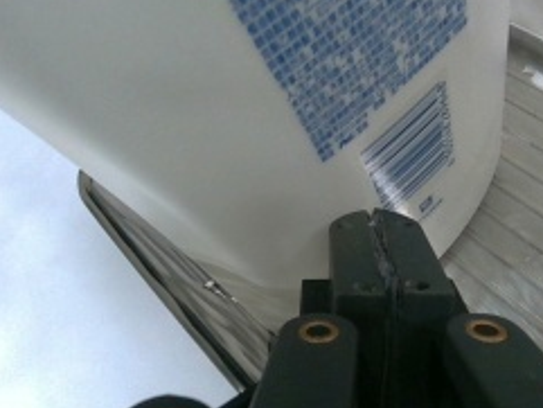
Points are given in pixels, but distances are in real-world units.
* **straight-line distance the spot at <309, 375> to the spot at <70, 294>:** 0.165 m
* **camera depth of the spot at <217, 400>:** 0.163 m
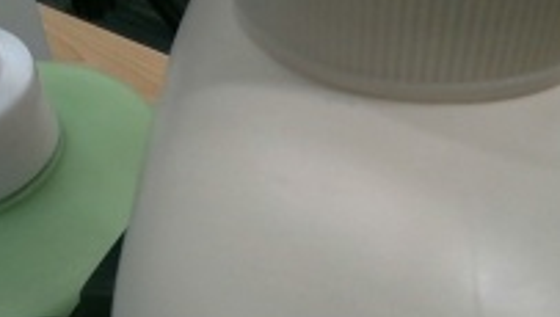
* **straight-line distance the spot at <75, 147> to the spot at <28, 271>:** 0.029 m
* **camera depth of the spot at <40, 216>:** 0.117 m
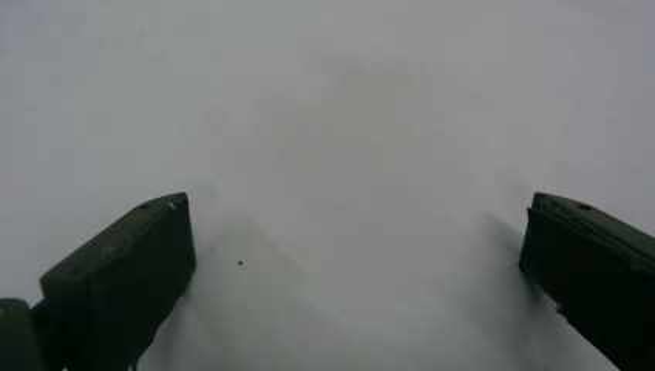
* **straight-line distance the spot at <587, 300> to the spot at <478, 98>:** 0.077 m
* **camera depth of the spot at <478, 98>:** 0.121 m
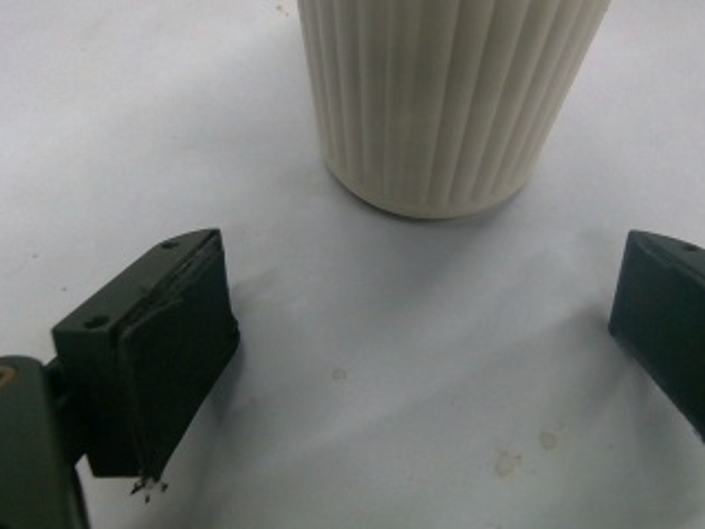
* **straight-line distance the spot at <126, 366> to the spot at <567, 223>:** 0.097 m
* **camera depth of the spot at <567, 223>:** 0.111 m
